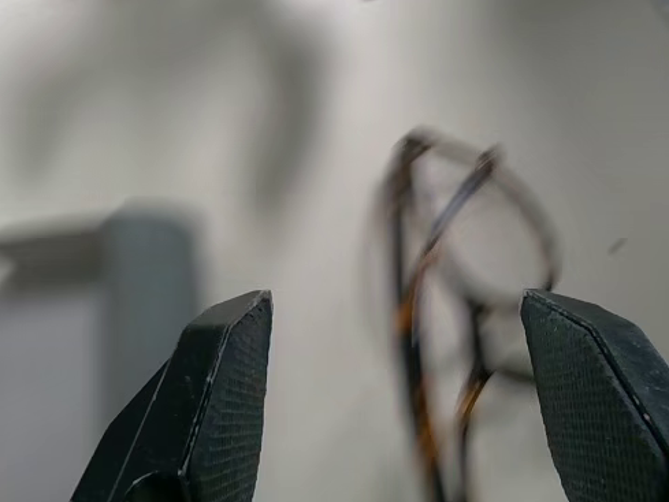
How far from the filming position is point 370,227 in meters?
0.17

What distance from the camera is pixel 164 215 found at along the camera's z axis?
0.17 metres

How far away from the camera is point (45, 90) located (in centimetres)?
20.1

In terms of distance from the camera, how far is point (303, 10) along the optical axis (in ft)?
0.67

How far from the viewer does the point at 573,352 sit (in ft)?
0.26

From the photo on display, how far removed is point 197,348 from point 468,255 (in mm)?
105

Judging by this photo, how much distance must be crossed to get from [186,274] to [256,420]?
8.2 centimetres

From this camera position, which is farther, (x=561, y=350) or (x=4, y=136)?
(x=4, y=136)

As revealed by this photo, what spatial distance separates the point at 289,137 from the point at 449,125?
5.3cm

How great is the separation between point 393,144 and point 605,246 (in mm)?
72

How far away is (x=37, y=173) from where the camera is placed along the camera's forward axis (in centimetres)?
18.4

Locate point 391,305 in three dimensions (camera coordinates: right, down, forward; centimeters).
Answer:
(1.7, 1.6, 15.6)

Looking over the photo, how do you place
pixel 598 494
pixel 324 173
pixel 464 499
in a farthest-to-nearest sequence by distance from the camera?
1. pixel 324 173
2. pixel 464 499
3. pixel 598 494

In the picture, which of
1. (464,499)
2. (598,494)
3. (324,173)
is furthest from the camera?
(324,173)

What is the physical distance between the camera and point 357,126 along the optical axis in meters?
0.18

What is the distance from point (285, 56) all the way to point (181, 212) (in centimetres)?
7.0

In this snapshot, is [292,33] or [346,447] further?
[292,33]

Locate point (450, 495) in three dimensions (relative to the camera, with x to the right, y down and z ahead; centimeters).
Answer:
(2.9, 6.2, 13.4)

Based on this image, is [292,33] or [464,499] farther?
[292,33]

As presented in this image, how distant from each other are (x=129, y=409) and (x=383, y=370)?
9.1 centimetres

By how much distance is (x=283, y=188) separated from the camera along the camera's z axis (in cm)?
17.4

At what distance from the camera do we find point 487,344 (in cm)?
15.0

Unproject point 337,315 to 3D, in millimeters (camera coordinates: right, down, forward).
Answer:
(1, 19, 156)
